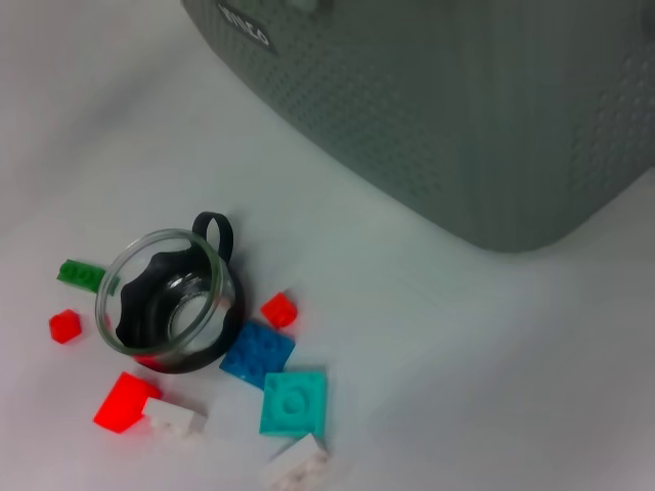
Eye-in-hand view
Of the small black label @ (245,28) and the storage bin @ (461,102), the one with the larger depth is the small black label.
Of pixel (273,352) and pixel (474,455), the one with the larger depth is pixel (273,352).
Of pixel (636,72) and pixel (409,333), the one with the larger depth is pixel (409,333).
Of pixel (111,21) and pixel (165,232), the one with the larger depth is pixel (111,21).
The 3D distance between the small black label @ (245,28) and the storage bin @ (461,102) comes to one hundred fifty-six millimetres.
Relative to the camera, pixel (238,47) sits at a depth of three hundred seventy-one millimetres.
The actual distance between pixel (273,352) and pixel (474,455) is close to one hundred seventeen millimetres.
